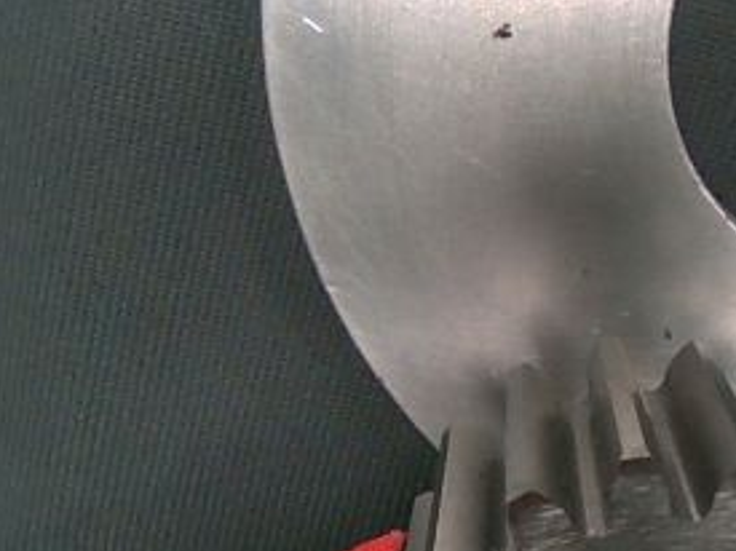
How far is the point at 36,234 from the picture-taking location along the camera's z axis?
13.2cm

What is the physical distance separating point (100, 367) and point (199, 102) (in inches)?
1.43

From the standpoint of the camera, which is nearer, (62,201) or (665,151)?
(665,151)

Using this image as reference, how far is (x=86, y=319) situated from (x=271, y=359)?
23 millimetres

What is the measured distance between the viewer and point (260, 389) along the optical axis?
0.427 feet

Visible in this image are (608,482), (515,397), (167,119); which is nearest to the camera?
(608,482)

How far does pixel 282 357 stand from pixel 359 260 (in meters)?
0.02

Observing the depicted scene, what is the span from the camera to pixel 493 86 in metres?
0.11

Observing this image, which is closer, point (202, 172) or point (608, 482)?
point (608, 482)

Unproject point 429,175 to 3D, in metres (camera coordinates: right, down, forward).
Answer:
(0.007, -0.011, 0.112)

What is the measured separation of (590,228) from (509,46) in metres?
0.02

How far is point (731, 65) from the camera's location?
4.23 inches

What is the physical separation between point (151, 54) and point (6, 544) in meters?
0.07

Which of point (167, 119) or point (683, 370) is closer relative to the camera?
point (683, 370)

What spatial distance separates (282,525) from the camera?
135mm

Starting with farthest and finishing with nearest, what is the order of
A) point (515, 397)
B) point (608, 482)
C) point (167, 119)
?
point (167, 119)
point (515, 397)
point (608, 482)

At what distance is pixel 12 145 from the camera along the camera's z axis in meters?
0.13

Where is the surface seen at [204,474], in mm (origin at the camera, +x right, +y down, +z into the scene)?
(-20, 25, 135)

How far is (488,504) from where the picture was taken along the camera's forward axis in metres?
0.08

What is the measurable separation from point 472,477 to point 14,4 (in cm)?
7.8

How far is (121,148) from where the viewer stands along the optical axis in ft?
0.41

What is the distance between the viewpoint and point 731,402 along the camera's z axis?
3.12 inches

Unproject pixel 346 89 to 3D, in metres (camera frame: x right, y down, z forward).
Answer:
(-0.002, -0.020, 0.112)
